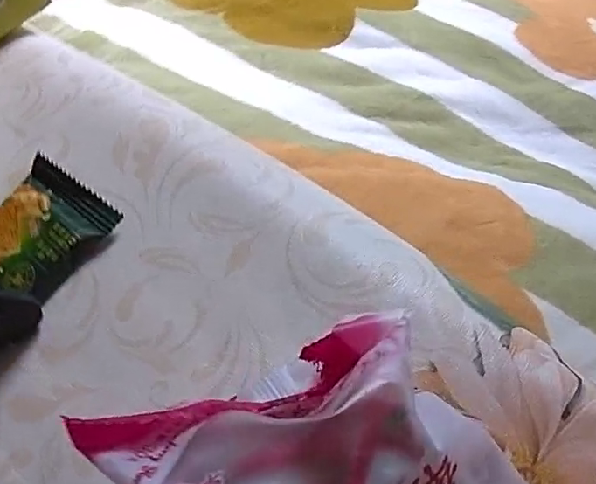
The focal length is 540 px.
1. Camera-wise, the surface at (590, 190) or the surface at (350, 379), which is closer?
the surface at (350, 379)
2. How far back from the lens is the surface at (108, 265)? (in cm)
18.0 cm
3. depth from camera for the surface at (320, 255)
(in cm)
17.9 cm
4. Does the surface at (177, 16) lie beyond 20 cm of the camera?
yes
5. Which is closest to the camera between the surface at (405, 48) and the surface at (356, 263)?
the surface at (356, 263)
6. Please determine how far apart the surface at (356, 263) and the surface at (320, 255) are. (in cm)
1.2 cm
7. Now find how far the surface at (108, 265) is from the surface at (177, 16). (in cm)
50.4 cm
